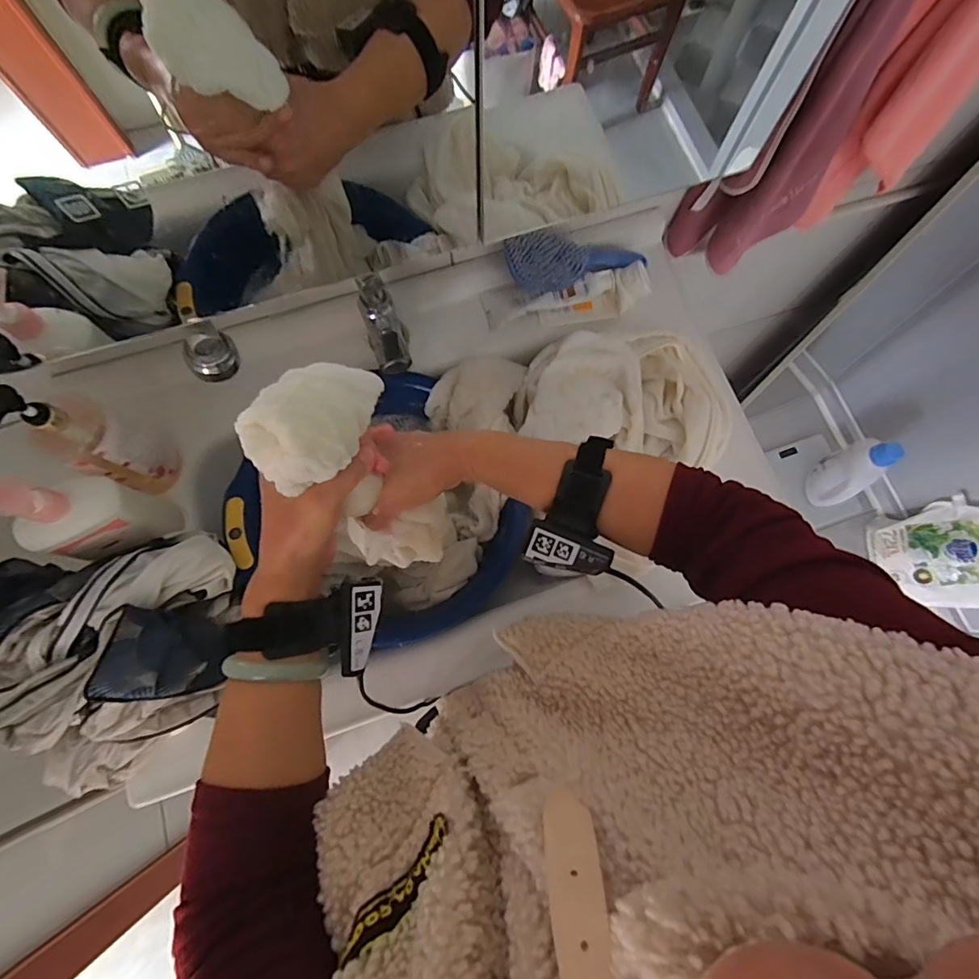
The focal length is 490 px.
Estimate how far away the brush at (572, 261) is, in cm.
64.0
